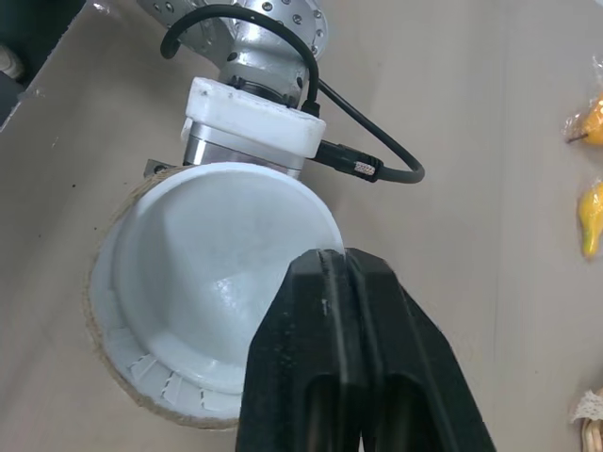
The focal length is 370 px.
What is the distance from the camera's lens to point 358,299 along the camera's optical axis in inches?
2.70

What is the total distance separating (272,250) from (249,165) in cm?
2.7

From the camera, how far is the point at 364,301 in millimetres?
67

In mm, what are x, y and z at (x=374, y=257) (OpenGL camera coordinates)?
(17, -7, -90)

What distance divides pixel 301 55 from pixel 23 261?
7.20 inches

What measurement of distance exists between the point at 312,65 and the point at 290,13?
0.032 metres

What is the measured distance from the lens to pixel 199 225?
0.102 metres

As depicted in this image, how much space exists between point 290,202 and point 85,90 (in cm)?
21.1

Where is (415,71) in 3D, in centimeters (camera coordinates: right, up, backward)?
(10.7, 14.8, -34.7)

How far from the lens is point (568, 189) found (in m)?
0.385

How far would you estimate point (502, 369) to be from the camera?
286 mm

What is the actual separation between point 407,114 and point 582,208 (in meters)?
0.220

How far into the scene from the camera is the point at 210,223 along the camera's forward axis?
0.103m

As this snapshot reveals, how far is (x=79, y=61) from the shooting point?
241 mm

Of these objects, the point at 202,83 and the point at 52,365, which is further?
the point at 52,365

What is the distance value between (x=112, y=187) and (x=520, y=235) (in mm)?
340

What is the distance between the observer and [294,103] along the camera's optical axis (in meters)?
0.191

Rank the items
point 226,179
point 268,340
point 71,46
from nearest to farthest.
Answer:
point 268,340 < point 226,179 < point 71,46

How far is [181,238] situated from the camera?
103 mm

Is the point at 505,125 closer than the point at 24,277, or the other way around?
the point at 24,277

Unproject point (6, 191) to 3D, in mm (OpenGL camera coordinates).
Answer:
(-166, 20, -203)

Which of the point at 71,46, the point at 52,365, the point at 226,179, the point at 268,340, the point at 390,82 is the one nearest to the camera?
the point at 268,340

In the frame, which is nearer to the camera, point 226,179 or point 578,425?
point 226,179
